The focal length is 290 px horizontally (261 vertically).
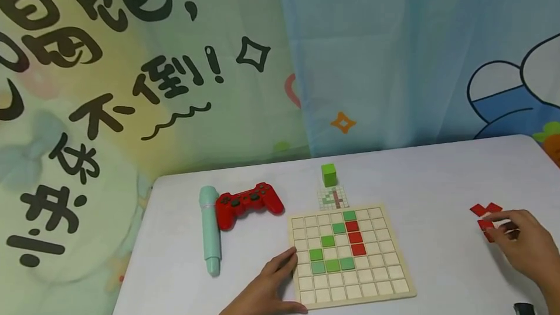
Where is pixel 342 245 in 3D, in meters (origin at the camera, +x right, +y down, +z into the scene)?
(0.130, 0.203, 0.581)

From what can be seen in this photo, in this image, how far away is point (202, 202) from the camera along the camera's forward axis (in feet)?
2.226

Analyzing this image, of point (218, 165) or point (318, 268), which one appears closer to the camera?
point (318, 268)

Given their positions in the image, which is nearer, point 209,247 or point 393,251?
point 393,251

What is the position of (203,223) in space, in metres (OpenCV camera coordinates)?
(-0.169, 0.165, 0.644)

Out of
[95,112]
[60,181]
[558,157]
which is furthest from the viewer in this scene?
[558,157]

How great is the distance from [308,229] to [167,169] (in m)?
0.434

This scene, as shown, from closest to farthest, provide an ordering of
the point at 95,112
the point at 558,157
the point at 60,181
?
the point at 60,181, the point at 95,112, the point at 558,157

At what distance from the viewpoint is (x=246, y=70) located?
60.5cm

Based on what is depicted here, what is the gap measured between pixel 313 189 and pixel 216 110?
30.7 centimetres

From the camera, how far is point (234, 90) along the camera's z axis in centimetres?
64.5

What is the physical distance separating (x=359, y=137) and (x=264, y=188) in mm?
294

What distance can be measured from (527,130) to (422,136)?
0.237 metres

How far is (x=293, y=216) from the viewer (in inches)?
25.51

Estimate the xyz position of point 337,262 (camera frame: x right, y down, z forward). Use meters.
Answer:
(0.115, 0.232, 0.556)

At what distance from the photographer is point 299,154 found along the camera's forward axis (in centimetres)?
80.3

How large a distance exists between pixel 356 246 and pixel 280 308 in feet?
0.659

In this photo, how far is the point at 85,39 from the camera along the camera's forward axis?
504 millimetres

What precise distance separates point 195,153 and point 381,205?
1.628 ft

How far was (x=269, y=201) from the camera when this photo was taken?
2.155 ft

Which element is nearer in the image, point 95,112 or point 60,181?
point 60,181

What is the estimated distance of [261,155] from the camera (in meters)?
0.809

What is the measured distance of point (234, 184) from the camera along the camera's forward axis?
745 mm
